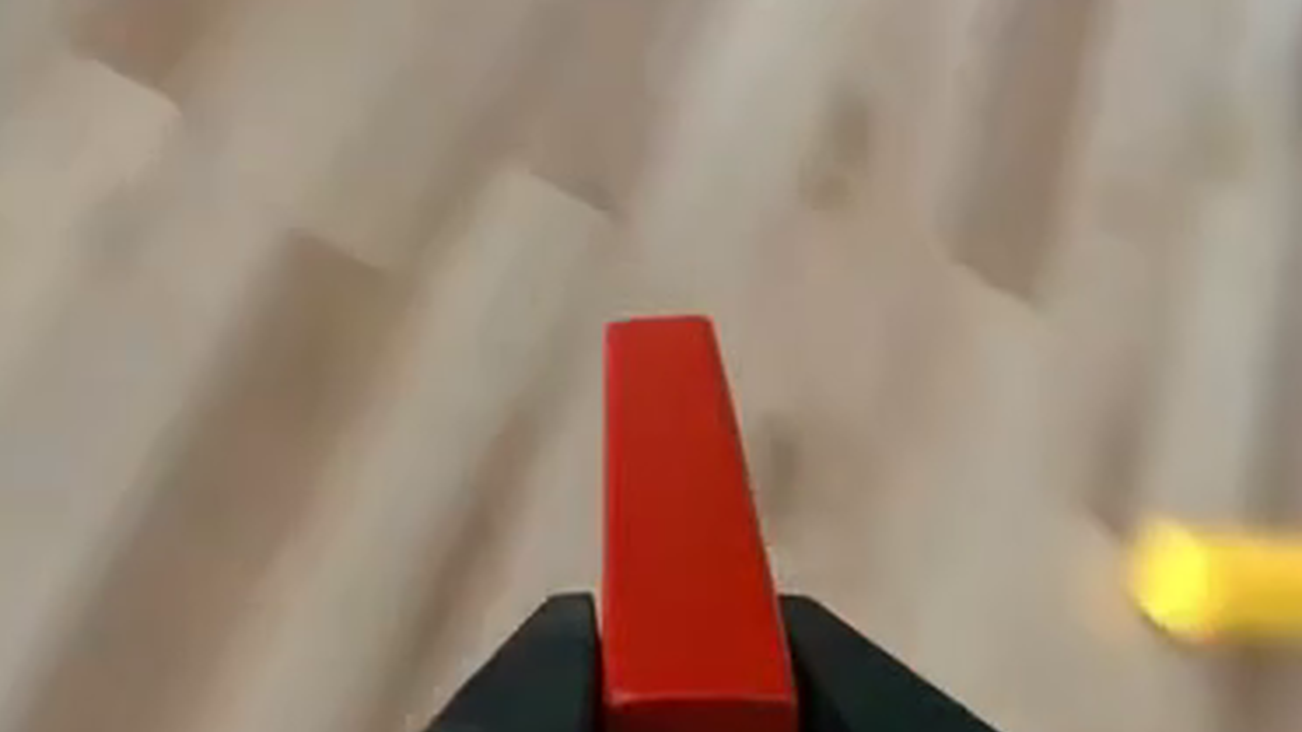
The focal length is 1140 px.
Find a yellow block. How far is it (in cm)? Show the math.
Location: (1230, 586)
Opposite edges: (1252, 640), (1260, 535)
Size in the image = √((1260 - 1252)² + (640 - 535)²) = 105 px
Real size ≈ 3.1 cm
Depth = focal length × real size / size in the image = 1140 × 3.1 / 105 = 33.7 cm
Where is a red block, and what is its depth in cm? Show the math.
Location: (701, 705)
Opposite edges: (603, 623), (778, 623)
Size in the image = 778 - 603 = 175 px
Real size ≈ 1.4 cm
Depth = focal length × real size / size in the image = 1140 × 1.4 / 175 = 9.1 cm
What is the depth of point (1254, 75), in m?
0.442
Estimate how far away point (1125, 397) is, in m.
0.371
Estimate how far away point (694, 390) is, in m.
0.131
